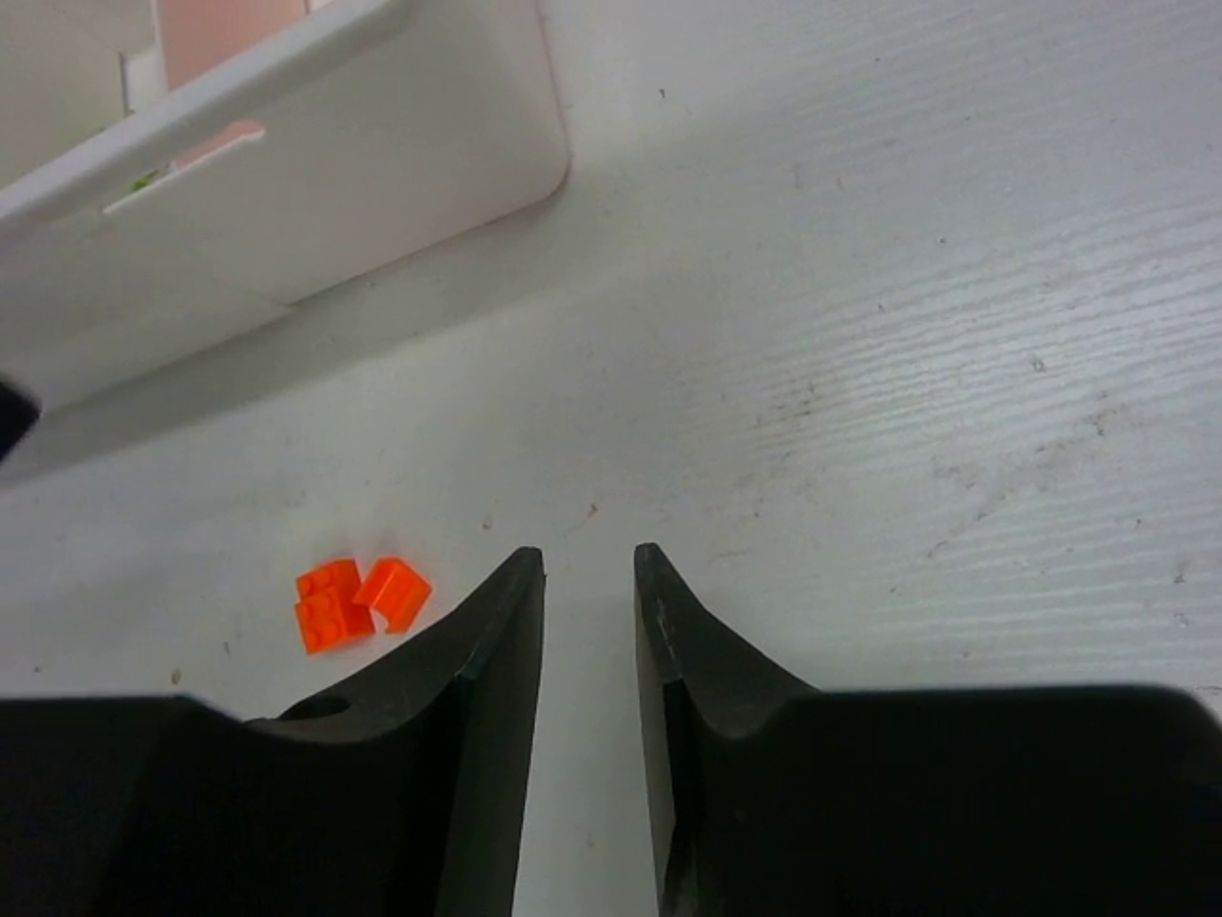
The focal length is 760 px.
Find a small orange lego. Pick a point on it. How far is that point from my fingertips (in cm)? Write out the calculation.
Where the fingertips would meet: at (588, 561), depth ≈ 14.9 cm
Small orange lego: at (333, 619), depth ≈ 22.0 cm
Ahead = object depth - fingertip depth = 22.0 - 14.9 = 7.1 cm
Right of the fingertips ≈ -7.7 cm
Down from the fingertips ≈ 2.6 cm
Straight-line distance = √(ahead² + right² + down²) = √(7.1² + (-7.7)² + 2.6²) = 10.8 cm
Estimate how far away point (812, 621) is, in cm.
18.3
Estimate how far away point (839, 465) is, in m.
0.185
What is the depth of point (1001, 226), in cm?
17.7
